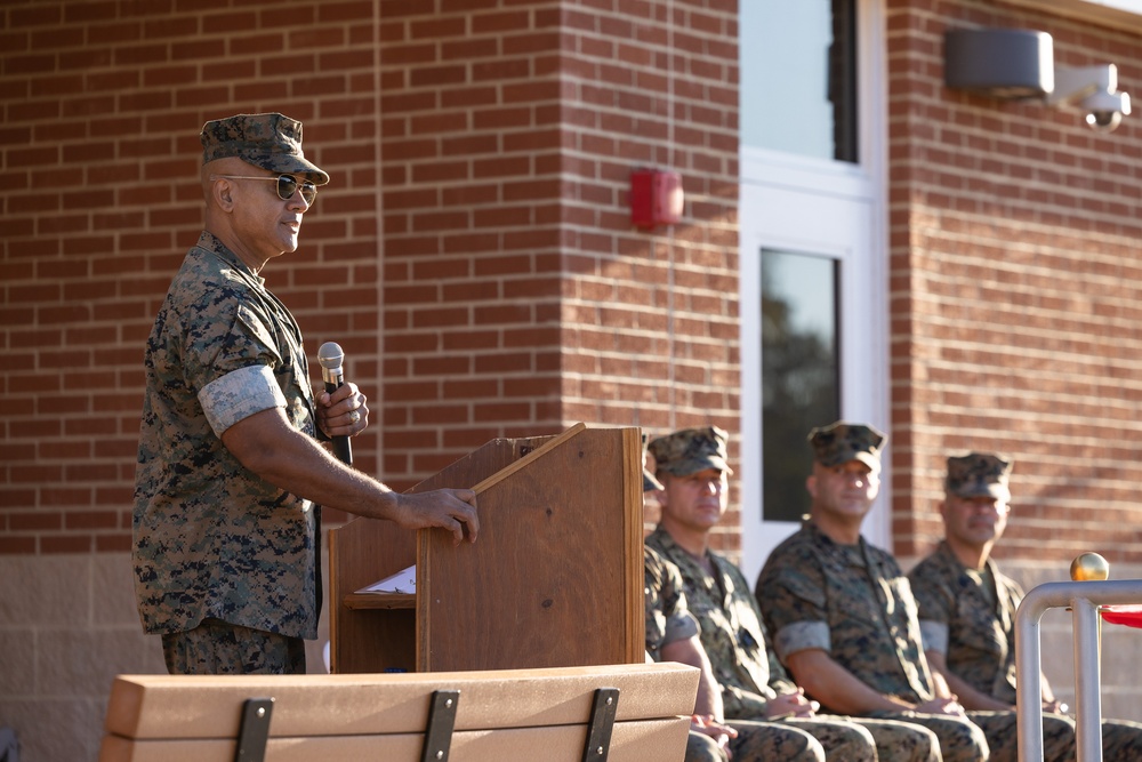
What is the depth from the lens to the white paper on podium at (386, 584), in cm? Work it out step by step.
Edge pixels: (356, 593), (416, 566)
Actual size across the line of sight ≈ 14.3 cm
Size in pixels = √((416 - 356)² + (593 - 566)²) = 66 px
Focal length ≈ 3670 px
Depth = focal length × actual size / size in pixels = 3670 × 14.3 / 66 = 795.2 cm
